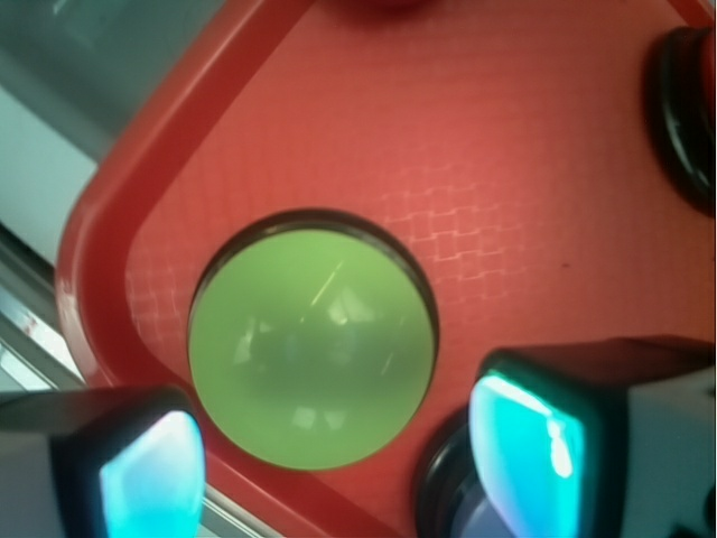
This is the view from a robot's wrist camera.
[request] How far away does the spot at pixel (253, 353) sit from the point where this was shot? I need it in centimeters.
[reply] approx. 10.1 cm
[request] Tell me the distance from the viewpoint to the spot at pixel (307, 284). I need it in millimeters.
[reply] approx. 100 mm
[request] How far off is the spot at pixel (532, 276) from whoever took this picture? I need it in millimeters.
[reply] approx. 137 mm
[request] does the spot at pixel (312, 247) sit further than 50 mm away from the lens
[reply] yes
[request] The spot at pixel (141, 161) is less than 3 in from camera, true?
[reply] no
